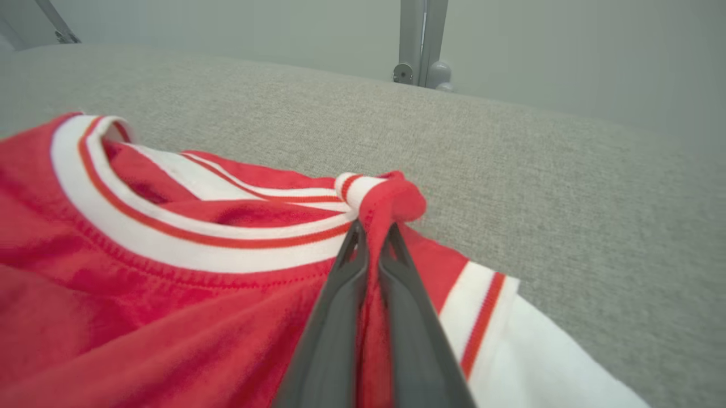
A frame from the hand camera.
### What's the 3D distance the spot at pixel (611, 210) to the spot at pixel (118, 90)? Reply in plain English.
The distance from the spot at pixel (611, 210) to the spot at pixel (118, 90) is 37.7 centimetres.

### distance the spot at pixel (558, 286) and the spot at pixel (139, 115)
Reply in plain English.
From the spot at pixel (558, 286) to the spot at pixel (139, 115) it is 28.8 centimetres.

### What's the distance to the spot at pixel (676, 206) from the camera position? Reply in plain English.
The spot at pixel (676, 206) has a depth from the camera of 14.4 centimetres.

